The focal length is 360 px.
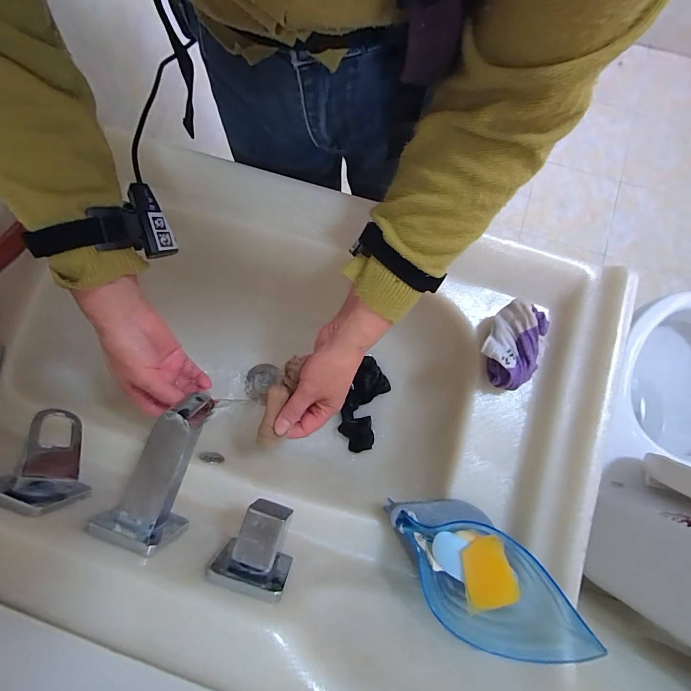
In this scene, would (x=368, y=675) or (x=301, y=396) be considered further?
(x=301, y=396)

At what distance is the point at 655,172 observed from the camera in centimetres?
139.8

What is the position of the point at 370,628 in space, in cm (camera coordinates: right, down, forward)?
(2.0, 23.5, 30.2)

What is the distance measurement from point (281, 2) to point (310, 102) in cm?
11.9

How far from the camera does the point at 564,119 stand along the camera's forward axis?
23.1cm

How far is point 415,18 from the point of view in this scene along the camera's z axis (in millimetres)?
201

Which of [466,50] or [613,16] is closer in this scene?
[613,16]

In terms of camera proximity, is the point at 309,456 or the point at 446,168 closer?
the point at 446,168

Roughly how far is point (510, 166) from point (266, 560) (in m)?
0.346

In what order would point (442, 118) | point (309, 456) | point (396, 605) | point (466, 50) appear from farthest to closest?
point (309, 456)
point (396, 605)
point (442, 118)
point (466, 50)

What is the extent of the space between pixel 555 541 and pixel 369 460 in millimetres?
230

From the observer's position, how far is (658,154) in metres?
1.432

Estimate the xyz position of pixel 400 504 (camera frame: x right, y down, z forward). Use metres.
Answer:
(0.058, 0.167, 0.382)

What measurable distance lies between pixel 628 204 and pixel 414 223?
1504 millimetres

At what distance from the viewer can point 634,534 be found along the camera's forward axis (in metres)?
0.667

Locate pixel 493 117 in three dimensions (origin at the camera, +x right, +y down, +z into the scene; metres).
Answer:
(0.094, -0.145, 0.231)

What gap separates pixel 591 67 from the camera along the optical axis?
0.201m

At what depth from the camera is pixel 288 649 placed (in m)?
0.257

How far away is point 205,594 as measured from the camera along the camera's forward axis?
0.273 m

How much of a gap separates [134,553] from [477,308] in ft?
1.359

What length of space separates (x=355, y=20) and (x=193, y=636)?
16.63 inches

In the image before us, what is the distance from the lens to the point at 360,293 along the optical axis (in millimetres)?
326

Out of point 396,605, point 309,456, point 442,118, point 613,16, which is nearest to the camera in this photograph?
point 613,16
